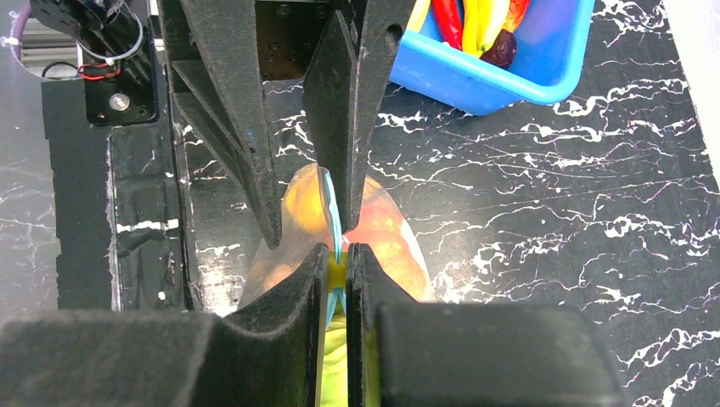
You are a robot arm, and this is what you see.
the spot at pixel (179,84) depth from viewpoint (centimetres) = 15
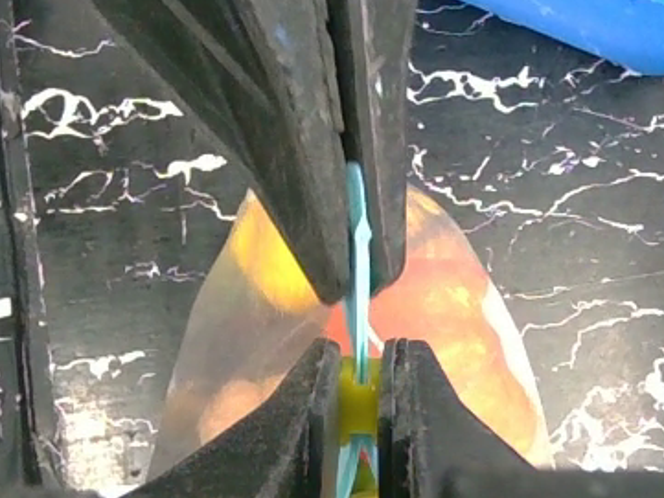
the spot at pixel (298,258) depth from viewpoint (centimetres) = 15
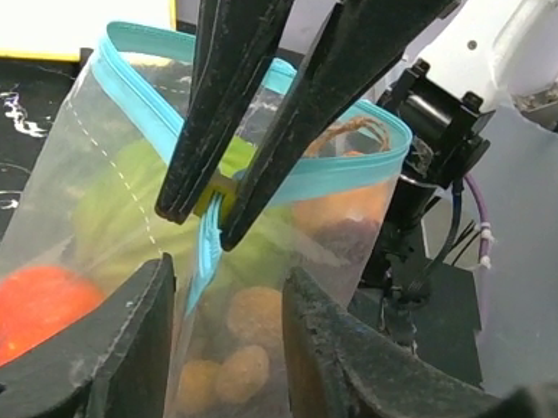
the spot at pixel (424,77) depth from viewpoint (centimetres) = 48
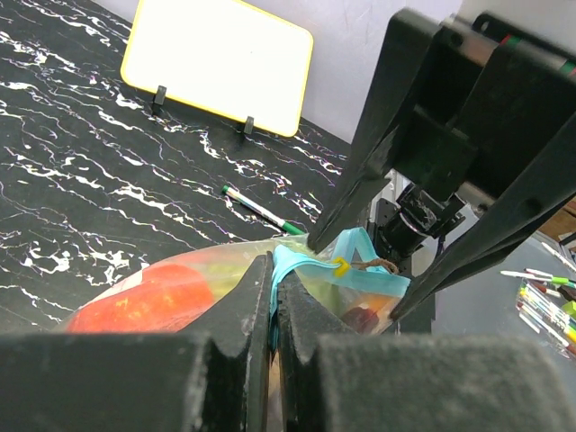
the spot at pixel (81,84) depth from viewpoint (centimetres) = 57
